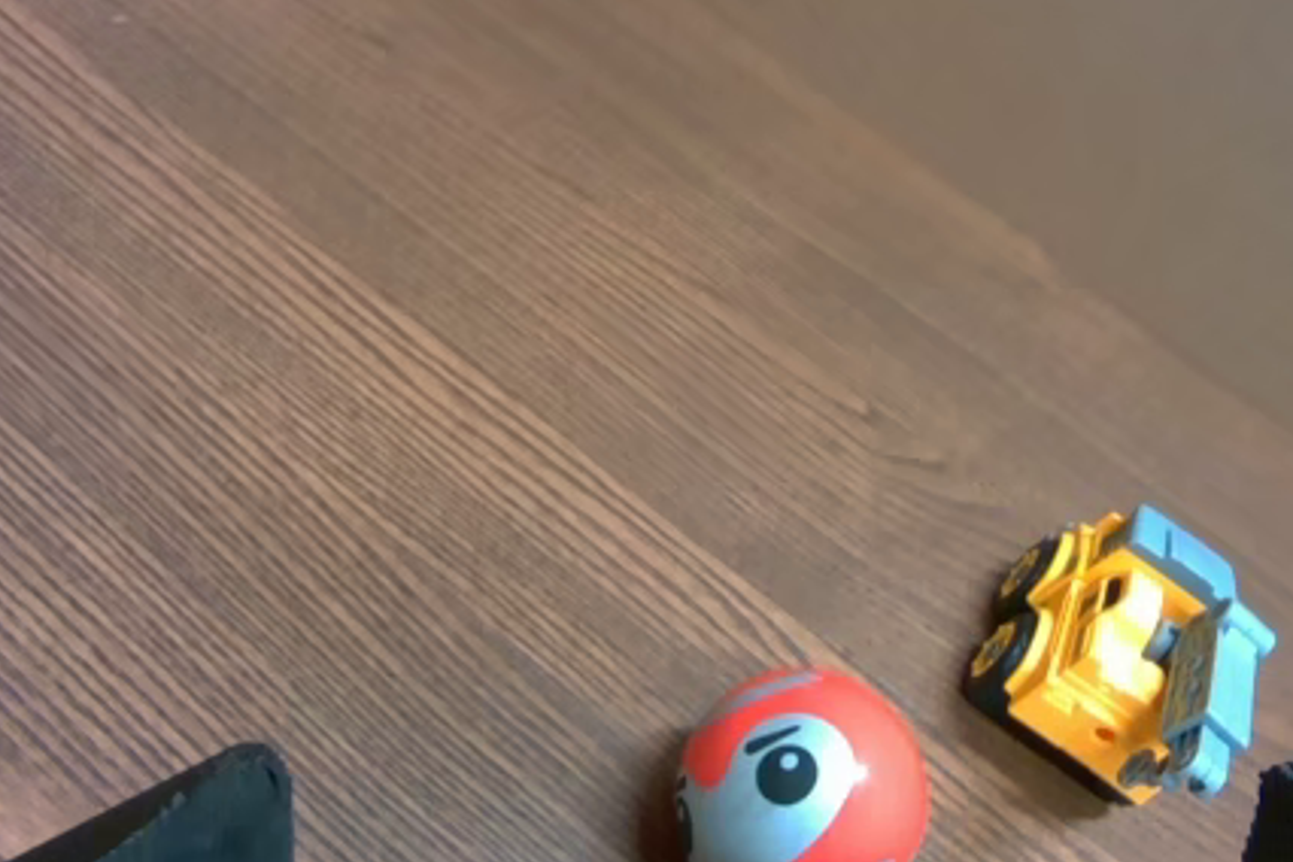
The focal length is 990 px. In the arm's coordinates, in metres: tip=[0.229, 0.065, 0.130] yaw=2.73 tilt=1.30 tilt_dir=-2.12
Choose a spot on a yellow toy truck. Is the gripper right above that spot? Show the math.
Yellow toy truck: at (1121, 657)
Where the gripper would land: below the image
Offset right in the image ≈ 0.153 m
Offset up in the image ≈ 0.117 m
Image right, in the arm's axes = (cos(yaw), sin(yaw)) = (cos(2.73), sin(2.73)) = (-0.916, 0.400)
Image up, in the arm's axes = (-sin(yaw), cos(yaw)) = (-0.400, -0.916)
Move = offset right × image right + offset up × image up = 0.153 × (-0.916, 0.400) + 0.117 × (-0.400, -0.916) = (-0.187, -0.046) m
Target = tip + move = (0.229, 0.065) + (-0.187, -0.046) = (0.042, 0.019) m
Distance to move = √((-0.187)² + (-0.046)²) = 0.193 m
Lined up (within 0.02 m)? 0.193 ≥ 0.02, so no
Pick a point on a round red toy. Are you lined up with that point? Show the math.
Round red toy: at (805, 784)
Where the gripper would land: below the image
Offset right in the image ≈ 0.052 m
Offset up in the image ≈ 0.055 m
Image right, in the arm's axes = (cos(yaw), sin(yaw)) = (cos(2.73), sin(2.73)) = (-0.916, 0.400)
Image up, in the arm's axes = (-sin(yaw), cos(yaw)) = (-0.400, -0.916)
Move = offset right × image right + offset up × image up = 0.052 × (-0.916, 0.400) + 0.055 × (-0.400, -0.916) = (-0.070, -0.030) m
Target = tip + move = (0.229, 0.065) + (-0.070, -0.030) = (0.159, 0.035) m
Distance to move = √((-0.070)² + (-0.030)²) = 0.076 m
Lined up (within 0.02 m)? 0.076 ≥ 0.02, so no
